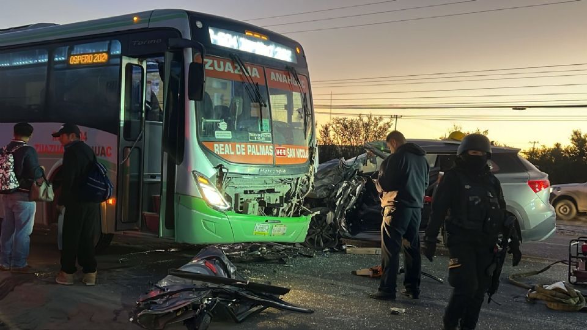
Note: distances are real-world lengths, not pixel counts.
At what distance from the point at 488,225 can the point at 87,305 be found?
4244 mm

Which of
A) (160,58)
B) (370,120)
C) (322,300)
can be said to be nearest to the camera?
(322,300)

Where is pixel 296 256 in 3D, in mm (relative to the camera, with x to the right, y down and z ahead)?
(56, 1540, 9195)

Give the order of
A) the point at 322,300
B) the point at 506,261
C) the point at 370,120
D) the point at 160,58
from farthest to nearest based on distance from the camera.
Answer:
1. the point at 370,120
2. the point at 506,261
3. the point at 160,58
4. the point at 322,300

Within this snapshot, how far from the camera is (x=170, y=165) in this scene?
23.8 feet

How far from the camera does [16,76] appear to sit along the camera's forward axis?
958cm

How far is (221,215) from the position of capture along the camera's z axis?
7.17 metres

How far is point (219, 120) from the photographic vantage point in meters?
7.42

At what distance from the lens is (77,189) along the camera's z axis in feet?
21.6

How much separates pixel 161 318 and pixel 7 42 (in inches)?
275

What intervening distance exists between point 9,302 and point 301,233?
397 centimetres

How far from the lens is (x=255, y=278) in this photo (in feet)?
24.4

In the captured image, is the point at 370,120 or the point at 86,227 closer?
the point at 86,227

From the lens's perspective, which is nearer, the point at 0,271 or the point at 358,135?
the point at 0,271

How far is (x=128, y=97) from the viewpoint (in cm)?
778

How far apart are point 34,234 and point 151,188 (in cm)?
459

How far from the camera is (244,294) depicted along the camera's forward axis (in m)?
5.69

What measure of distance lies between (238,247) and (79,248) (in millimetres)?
2710

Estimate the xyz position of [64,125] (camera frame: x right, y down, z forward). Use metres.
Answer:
(-2.82, -0.49, 6.77)

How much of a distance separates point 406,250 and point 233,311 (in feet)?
7.95

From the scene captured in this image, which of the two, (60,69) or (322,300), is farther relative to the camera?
(60,69)

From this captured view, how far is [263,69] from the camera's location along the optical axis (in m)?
8.09

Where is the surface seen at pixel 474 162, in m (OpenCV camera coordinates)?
(1.59, -0.02, 4.84)
